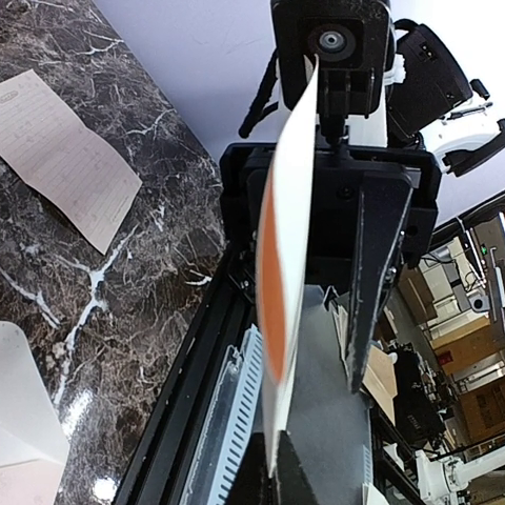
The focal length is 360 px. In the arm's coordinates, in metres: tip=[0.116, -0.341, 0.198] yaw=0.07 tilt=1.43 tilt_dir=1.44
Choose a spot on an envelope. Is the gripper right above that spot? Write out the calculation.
Envelope: at (0, 442)
Spot straight below the gripper: (23, 479)
Error right in the picture ≈ -0.023 m
Error up in the picture ≈ 0.016 m
Picture right, in the arm's axes = (cos(yaw), sin(yaw)) = (cos(0.07), sin(0.07)) = (0.998, 0.070)
Picture up, in the arm's axes = (-sin(yaw), cos(yaw)) = (-0.070, 0.998)
Move = error right * picture right + error up * picture up = -0.023 * (0.998, 0.070) + 0.016 * (-0.070, 0.998) = (-0.024, 0.014) m
Target = tip + move = (0.116, -0.341) + (-0.024, 0.014) = (0.092, -0.327) m
Distance to move = sqrt((-0.024)^2 + 0.014^2) = 0.028 m
Lined up (within 0.02 m)? 0.028 >= 0.02, so no
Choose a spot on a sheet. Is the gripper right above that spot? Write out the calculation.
Sheet: at (61, 158)
Spot straight below the gripper: (23, 479)
Error right in the picture ≈ -0.104 m (measured in the arm's xy plane; from this camera angle, the point appears right of the landing spot)
Error up in the picture ≈ 0.273 m
Picture right, in the arm's axes = (cos(yaw), sin(yaw)) = (cos(0.07), sin(0.07)) = (0.998, 0.070)
Picture up, in the arm's axes = (-sin(yaw), cos(yaw)) = (-0.070, 0.998)
Move = error right * picture right + error up * picture up = -0.104 * (0.998, 0.070) + 0.273 * (-0.070, 0.998) = (-0.123, 0.265) m
Target = tip + move = (0.116, -0.341) + (-0.123, 0.265) = (-0.007, -0.076) m
Distance to move = sqrt((-0.123)^2 + 0.265^2) = 0.292 m
Lined up (within 0.02 m)? 0.292 >= 0.02, so no
